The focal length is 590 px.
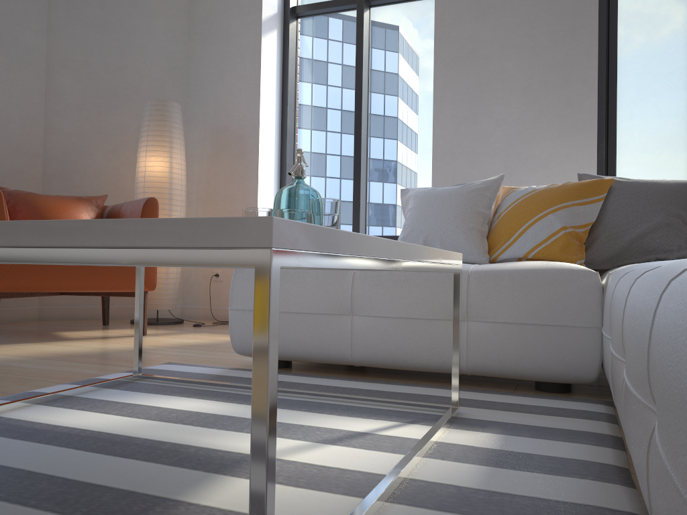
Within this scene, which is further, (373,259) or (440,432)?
(440,432)

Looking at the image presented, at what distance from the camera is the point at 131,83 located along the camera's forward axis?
448 centimetres

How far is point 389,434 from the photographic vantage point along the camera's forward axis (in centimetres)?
137

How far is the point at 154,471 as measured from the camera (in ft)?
3.62

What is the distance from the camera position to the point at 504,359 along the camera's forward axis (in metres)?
1.94

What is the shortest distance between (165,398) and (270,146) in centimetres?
310

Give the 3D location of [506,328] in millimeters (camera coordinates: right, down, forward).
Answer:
(530, 230, 1929)

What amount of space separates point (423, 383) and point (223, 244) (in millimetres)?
1597

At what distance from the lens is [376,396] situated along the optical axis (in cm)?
180

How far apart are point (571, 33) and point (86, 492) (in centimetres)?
365

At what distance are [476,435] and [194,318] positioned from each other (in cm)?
347

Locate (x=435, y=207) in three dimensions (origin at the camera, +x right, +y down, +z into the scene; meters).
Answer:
(0.42, -0.23, 2.72)

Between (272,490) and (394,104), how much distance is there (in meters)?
4.17

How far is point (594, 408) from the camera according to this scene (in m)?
1.70

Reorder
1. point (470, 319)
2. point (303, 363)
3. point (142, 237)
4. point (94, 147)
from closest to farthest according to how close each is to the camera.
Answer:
point (142, 237) < point (470, 319) < point (303, 363) < point (94, 147)

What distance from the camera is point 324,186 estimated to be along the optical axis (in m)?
4.71

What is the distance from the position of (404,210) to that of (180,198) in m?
1.84

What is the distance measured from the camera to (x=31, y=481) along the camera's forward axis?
104 centimetres

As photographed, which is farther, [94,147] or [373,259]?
[94,147]

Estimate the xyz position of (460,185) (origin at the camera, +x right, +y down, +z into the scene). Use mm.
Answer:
(565, -348, 2873)

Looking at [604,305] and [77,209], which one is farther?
[77,209]

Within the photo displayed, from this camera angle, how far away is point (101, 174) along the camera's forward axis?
4.39 m

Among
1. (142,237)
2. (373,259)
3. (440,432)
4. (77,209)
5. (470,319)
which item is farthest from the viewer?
(77,209)
